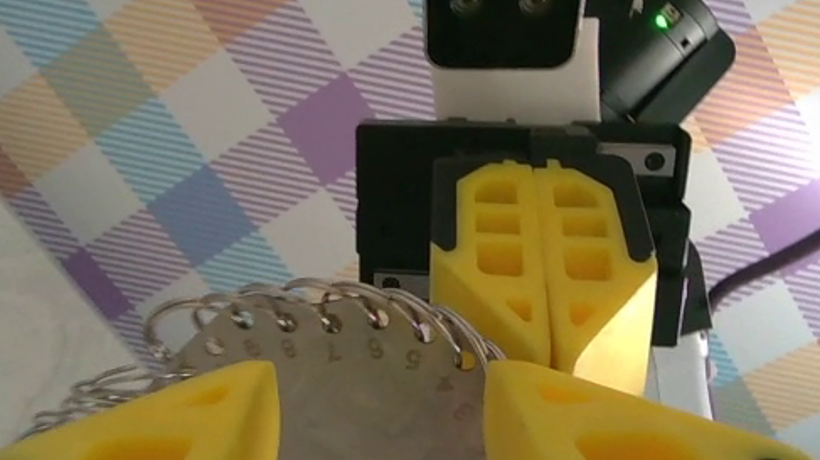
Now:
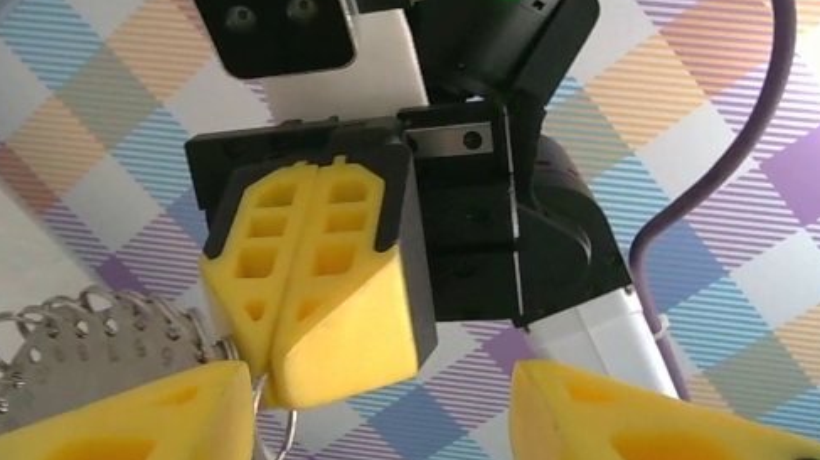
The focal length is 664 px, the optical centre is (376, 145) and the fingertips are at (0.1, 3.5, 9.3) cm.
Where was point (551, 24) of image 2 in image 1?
[687, 63]
